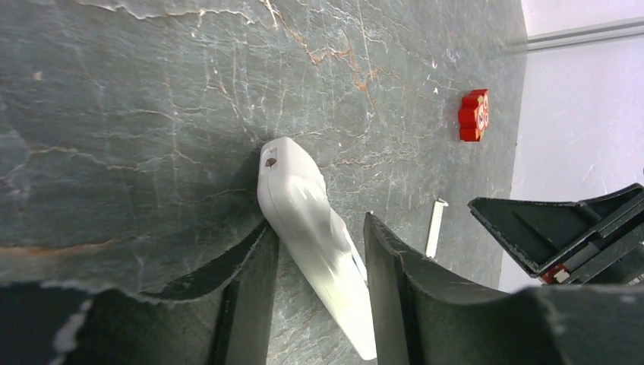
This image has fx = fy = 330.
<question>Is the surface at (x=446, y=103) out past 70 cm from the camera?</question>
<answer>nope</answer>
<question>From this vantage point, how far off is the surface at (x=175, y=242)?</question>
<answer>12.3 cm</answer>
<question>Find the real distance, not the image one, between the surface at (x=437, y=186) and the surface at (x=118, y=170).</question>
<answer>29.7 cm</answer>
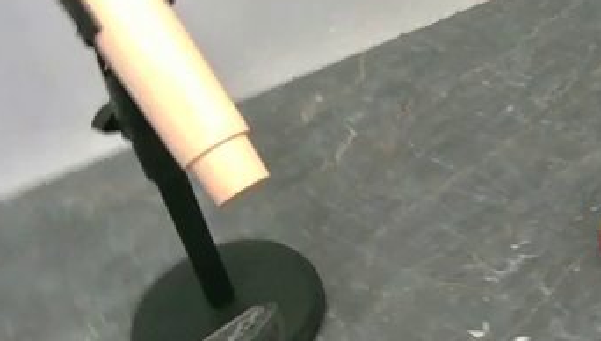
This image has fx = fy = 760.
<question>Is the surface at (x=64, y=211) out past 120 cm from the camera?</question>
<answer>nope</answer>
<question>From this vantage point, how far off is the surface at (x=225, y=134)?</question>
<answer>31.5 cm</answer>
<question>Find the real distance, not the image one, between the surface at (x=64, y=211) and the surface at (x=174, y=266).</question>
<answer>14.2 cm</answer>
